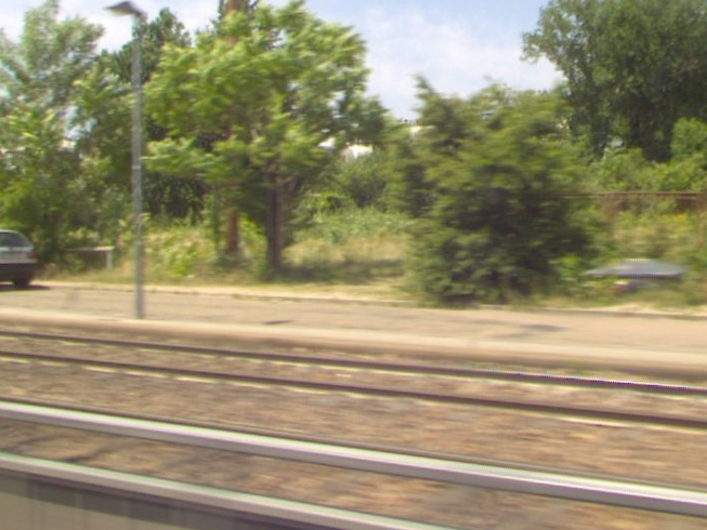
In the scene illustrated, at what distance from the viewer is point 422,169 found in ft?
66.8

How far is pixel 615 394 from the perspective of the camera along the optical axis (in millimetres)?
9802

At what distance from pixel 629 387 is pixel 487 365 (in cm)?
174

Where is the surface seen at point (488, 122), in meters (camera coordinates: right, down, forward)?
(2.72, -2.75, 21.12)

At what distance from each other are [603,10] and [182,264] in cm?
4360

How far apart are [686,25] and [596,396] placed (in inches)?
2245

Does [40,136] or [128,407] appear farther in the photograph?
[40,136]

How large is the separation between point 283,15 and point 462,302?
8.48 meters

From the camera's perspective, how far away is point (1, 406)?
9.48 m

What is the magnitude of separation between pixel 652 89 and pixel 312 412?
5831cm

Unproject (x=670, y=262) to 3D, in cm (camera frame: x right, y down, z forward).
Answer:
(560, -4, 1853)

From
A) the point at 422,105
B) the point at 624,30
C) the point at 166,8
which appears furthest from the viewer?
the point at 166,8

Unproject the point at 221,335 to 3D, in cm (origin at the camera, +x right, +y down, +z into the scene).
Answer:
(-164, 85, 1344)

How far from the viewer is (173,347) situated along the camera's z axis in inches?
521

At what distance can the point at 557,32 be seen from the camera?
65.6m

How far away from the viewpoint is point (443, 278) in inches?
765

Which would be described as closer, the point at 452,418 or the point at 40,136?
the point at 452,418

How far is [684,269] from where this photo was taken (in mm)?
17916

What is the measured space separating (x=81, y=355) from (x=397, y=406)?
14.2 feet

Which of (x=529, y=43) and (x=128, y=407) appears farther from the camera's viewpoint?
(x=529, y=43)

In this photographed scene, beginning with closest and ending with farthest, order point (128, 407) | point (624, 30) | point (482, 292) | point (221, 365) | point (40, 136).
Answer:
point (128, 407)
point (221, 365)
point (482, 292)
point (40, 136)
point (624, 30)

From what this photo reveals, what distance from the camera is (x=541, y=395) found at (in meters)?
9.93

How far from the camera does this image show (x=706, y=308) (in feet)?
57.2
